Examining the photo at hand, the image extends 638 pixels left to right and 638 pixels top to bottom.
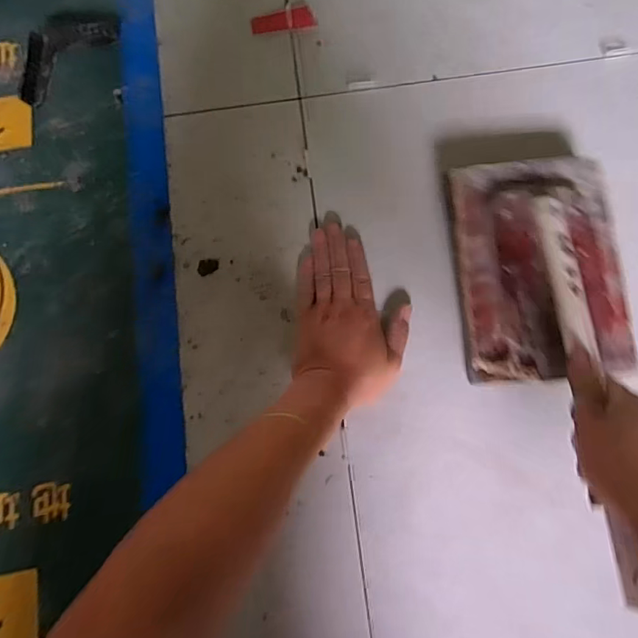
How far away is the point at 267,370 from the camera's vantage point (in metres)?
0.521

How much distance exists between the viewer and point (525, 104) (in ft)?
1.629

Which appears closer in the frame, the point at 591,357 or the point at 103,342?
the point at 591,357

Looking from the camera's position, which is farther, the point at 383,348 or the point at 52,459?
the point at 52,459

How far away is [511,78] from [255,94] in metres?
0.299

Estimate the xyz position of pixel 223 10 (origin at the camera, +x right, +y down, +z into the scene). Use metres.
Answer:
(-0.115, -0.374, 0.525)

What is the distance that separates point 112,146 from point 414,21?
0.379 meters

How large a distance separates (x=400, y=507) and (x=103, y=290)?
1.240 feet

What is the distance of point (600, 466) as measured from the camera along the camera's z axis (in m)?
0.371

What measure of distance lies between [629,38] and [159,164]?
0.576m

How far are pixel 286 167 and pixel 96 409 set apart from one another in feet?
1.038

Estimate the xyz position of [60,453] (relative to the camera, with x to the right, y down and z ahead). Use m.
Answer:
(-0.252, 0.121, 0.537)

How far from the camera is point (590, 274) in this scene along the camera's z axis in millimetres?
433

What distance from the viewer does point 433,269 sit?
512 mm

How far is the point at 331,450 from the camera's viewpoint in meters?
0.511

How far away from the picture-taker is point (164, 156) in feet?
1.743

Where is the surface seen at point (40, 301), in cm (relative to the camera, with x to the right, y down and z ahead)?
(-29.1, -2.7, 54.1)

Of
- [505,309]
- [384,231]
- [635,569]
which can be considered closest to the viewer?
[635,569]

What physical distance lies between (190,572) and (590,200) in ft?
1.463

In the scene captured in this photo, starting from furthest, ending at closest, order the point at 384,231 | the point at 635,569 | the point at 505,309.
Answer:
the point at 384,231 → the point at 505,309 → the point at 635,569

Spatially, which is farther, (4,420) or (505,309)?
(4,420)

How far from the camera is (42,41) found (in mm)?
530

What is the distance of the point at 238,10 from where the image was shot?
1.718 feet
